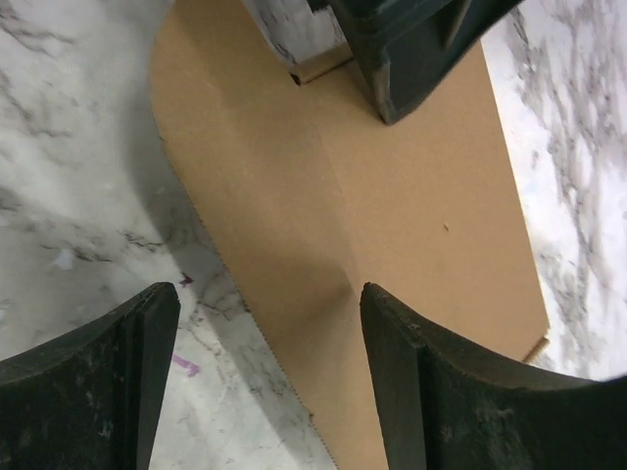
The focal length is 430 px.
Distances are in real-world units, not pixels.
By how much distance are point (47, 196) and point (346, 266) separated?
0.355 ft

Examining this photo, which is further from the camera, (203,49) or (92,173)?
(92,173)

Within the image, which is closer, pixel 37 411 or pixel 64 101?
pixel 37 411

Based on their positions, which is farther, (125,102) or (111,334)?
(125,102)

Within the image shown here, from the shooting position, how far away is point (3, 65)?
0.13 metres

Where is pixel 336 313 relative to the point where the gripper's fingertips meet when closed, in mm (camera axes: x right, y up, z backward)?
(24, -8, -5)

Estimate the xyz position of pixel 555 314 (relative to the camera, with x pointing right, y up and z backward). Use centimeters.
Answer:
(18.8, -6.2, -34.2)

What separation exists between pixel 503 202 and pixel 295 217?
0.11 m

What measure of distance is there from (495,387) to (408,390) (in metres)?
0.04

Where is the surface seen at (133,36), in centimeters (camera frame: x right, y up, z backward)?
(-6.6, 7.3, -15.2)

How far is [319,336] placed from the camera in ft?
0.49

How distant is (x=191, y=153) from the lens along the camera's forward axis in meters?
0.12

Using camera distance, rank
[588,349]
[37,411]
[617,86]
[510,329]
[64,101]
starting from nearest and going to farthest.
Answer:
1. [37,411]
2. [64,101]
3. [510,329]
4. [617,86]
5. [588,349]

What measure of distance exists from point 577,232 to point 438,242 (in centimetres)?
22.7

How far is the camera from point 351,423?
0.537 ft

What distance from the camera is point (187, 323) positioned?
6.92 inches

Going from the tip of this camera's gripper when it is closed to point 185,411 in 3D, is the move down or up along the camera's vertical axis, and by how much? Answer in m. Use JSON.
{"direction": "down", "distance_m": 0.057}

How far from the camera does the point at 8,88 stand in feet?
0.43

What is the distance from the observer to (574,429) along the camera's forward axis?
0.151 ft

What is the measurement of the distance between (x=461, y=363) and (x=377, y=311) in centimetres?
4.6

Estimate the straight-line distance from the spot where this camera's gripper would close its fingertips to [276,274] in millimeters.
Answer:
14

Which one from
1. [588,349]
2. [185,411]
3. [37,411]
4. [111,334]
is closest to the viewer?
[37,411]

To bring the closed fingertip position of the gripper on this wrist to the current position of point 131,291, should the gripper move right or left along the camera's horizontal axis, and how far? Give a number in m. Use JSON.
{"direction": "left", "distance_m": 0.055}

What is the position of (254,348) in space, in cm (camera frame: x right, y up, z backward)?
(-2.8, -5.2, -19.5)

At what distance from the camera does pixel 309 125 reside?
0.453ft

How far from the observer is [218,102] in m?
0.12

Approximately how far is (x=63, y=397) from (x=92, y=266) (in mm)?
93
